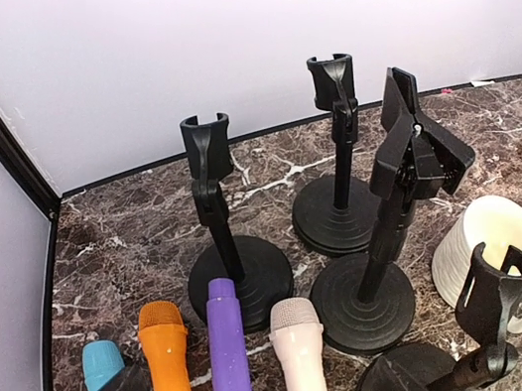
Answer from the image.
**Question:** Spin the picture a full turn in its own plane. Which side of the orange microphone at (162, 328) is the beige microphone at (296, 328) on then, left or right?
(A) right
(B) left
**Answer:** A

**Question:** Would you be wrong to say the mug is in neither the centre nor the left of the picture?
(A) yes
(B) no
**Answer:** B

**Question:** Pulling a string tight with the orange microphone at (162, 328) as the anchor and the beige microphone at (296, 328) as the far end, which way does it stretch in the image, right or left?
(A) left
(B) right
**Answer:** B

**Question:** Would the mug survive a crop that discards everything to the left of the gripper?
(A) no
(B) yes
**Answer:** B

